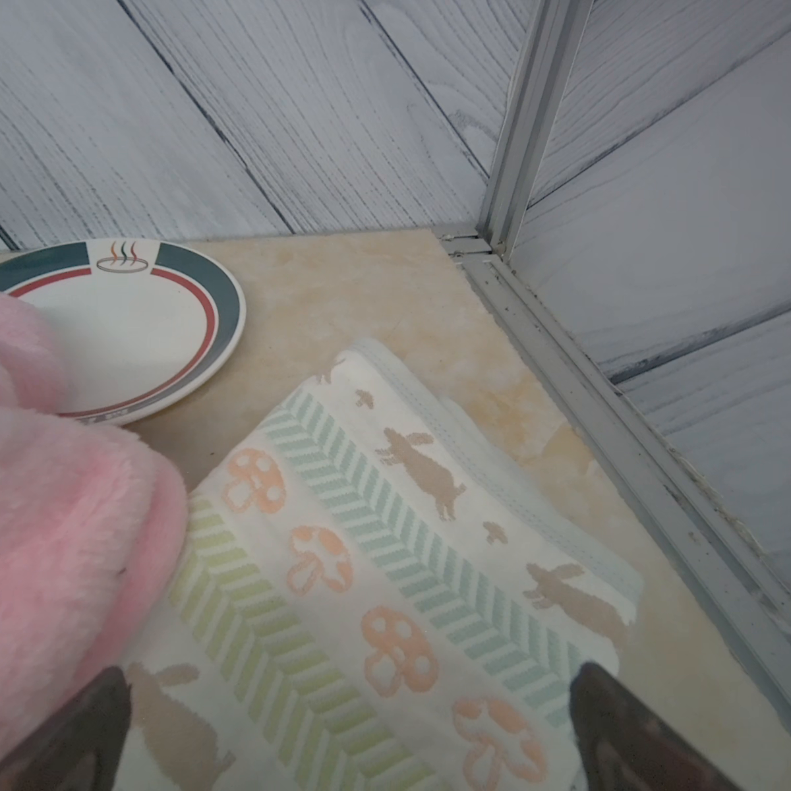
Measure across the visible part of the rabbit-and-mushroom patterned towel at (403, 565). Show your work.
Actual size ~ 16.8 cm
Edge pixels: (178, 565), (627, 565)
Size in pixels = 627 - 178 = 449 px
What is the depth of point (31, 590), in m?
0.11
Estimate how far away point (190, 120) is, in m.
0.33
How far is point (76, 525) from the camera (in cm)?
11.9
